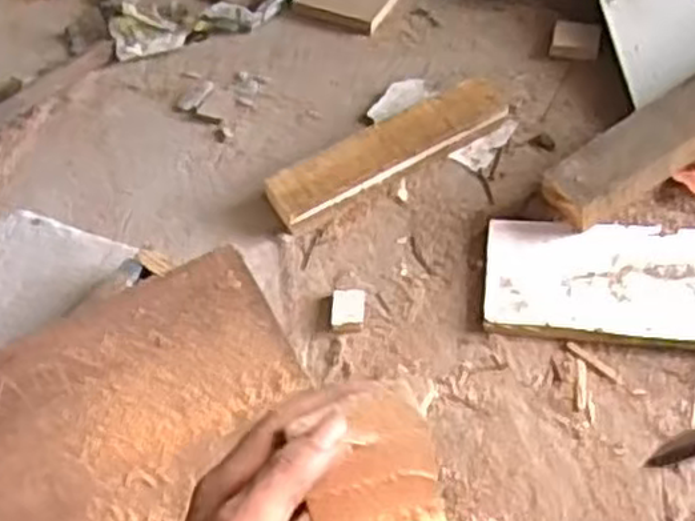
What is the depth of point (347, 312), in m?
0.832
